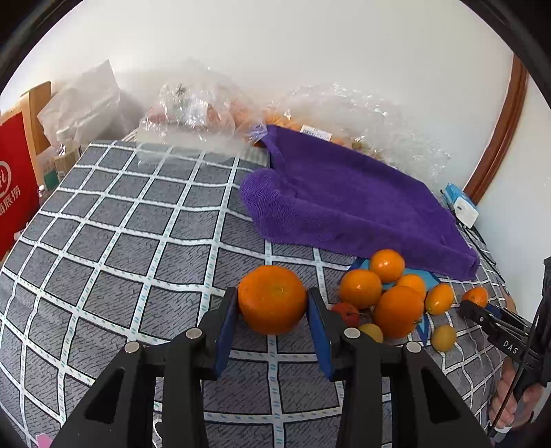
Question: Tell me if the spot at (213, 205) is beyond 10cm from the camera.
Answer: Yes

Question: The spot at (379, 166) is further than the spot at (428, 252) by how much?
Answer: Around 14.0cm

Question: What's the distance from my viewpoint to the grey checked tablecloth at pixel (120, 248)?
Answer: Around 12.9cm

